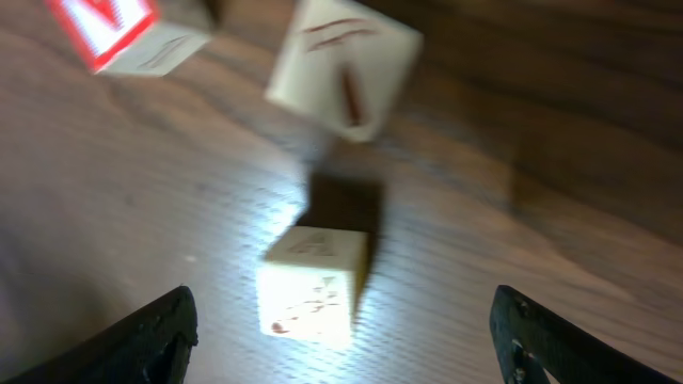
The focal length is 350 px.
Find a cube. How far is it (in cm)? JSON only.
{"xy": [312, 271], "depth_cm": 11.0}
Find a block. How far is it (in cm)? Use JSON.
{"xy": [349, 48], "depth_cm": 8.9}
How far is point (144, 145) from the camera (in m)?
0.145
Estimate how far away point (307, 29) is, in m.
0.090
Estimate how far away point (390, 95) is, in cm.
9.1
